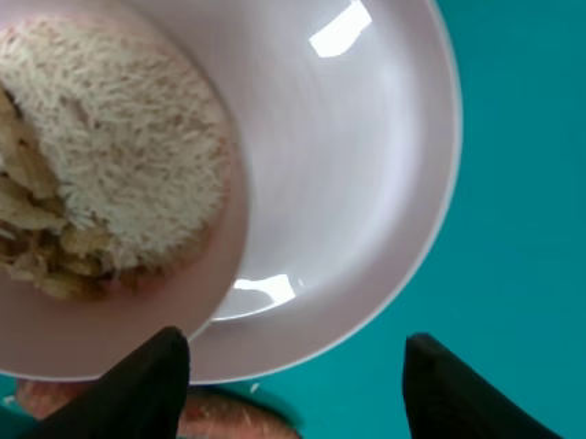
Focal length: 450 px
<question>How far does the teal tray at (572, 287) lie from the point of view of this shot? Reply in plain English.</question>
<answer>Estimated at 20.4 centimeters.</answer>
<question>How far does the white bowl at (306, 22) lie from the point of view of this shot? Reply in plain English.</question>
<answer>Estimated at 15.4 centimeters.</answer>
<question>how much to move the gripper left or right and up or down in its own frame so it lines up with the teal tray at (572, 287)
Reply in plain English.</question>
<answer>Move 12.8 centimeters right and 5.6 centimeters down.</answer>
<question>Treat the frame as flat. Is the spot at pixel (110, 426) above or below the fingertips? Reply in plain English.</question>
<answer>In the frame, the spot at pixel (110, 426) is below the fingertips.</answer>
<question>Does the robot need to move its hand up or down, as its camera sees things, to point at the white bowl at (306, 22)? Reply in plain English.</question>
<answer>Camera frame says up.</answer>
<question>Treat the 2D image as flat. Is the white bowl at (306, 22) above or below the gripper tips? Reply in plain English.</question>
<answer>The white bowl at (306, 22) appears above the gripper tips in the 2D image.</answer>
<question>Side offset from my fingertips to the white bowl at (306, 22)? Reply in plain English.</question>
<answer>It comes to 0.4 centimeters right.</answer>
